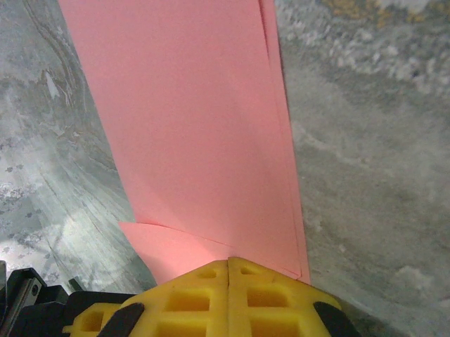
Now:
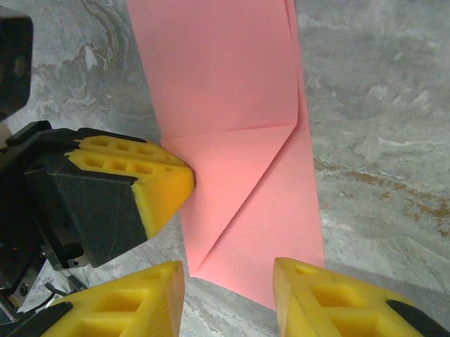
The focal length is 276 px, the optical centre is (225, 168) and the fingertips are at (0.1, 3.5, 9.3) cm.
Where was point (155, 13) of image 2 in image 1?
[105, 58]
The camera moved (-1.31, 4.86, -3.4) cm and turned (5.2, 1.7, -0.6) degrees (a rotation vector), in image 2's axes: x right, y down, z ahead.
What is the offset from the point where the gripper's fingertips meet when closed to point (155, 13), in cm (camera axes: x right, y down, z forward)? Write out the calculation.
In image 1: (105, 58)
Lens distortion: small
Corrected for the turn = (105, 58) rotated by (-5.2, -1.7, 0.6) degrees = (100, 84)
Parallax in y = 84 − 13 = 71 px
Pixels from centre = 84 − 168 = -84 px
Depth = (focal length × move down − pixels from centre × move ahead) / parallax = (276 × 4.86 − (-84) × (-3.4)) / 71 = (1341.36 − 285.6) / 71 = 1055.76 / 71 = 14.9 cm
Right of the camera ≈ -3.9 cm
Down from the camera ≈ -8.5 cm
From the fingertips = (right, down, depth) − fingertips = (-3.9, -8.5, 14.9) − (0.1, 3.5, 9.3) = (-4.0, -12.0, 5.6) cm
Between the fingers? no
